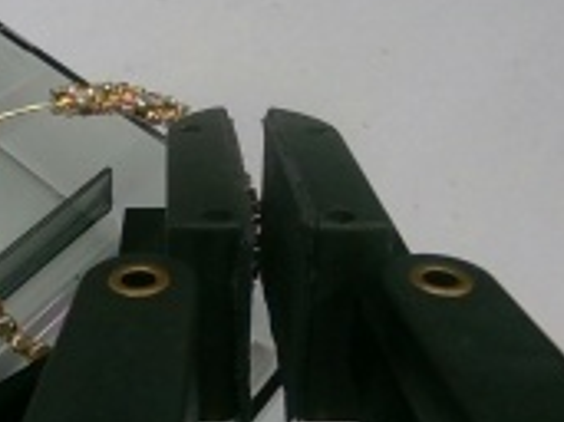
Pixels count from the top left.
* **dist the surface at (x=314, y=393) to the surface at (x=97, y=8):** 7.5 inches
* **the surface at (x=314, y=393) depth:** 3.4 inches
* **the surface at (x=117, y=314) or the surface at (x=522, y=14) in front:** the surface at (x=117, y=314)
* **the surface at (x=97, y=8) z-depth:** 9.4 inches
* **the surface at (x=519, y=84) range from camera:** 10.2 inches
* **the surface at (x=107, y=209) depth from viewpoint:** 6.9 inches
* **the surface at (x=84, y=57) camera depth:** 8.8 inches
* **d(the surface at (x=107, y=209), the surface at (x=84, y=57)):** 2.8 inches
